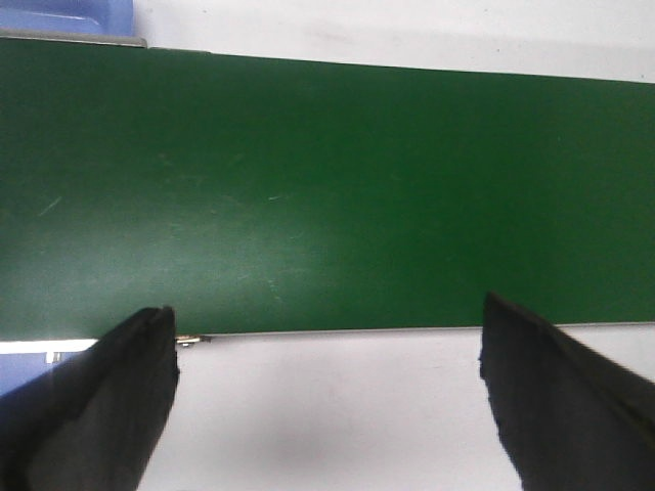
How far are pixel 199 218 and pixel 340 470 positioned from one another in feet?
0.540

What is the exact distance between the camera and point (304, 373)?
305mm

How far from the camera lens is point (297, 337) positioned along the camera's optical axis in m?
0.310

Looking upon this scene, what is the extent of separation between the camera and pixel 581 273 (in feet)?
0.915

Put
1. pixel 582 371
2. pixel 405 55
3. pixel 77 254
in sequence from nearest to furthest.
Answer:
pixel 582 371 < pixel 77 254 < pixel 405 55

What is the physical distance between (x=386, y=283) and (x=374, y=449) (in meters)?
0.107

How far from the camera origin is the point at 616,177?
0.296 metres

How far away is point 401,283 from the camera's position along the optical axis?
0.852 feet

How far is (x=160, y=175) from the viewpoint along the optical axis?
0.824 ft

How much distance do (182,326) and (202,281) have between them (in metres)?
0.023

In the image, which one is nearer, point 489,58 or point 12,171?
point 12,171

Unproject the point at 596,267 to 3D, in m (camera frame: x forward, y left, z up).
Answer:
(0.281, -0.149, -0.025)

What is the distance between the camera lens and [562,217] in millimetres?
285

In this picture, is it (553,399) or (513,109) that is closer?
(553,399)

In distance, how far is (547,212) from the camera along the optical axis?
0.931 ft

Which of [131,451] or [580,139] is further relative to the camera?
[580,139]

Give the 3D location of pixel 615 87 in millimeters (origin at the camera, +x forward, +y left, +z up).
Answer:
(310, -176, 83)

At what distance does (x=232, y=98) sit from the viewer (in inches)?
10.49

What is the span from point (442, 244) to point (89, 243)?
0.176 meters

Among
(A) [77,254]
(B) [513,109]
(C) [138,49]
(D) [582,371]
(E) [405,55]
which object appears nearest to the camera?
(D) [582,371]

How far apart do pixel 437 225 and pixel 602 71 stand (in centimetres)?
22.8

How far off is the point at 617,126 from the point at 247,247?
0.232 metres

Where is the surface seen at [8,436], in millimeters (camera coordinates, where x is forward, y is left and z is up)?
(63, 40, -27)
